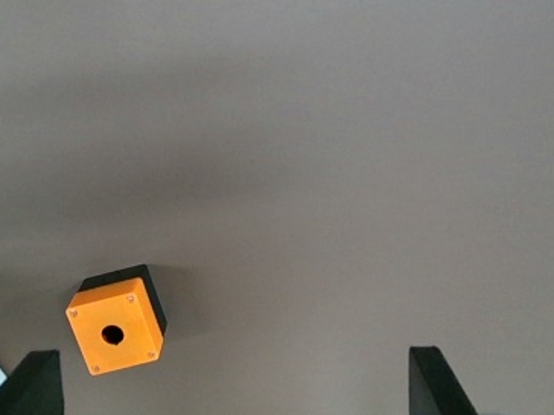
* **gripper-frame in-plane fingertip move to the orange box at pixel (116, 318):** 0.14 m to the left; 0.16 m down.
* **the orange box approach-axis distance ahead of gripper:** 0.39 m.
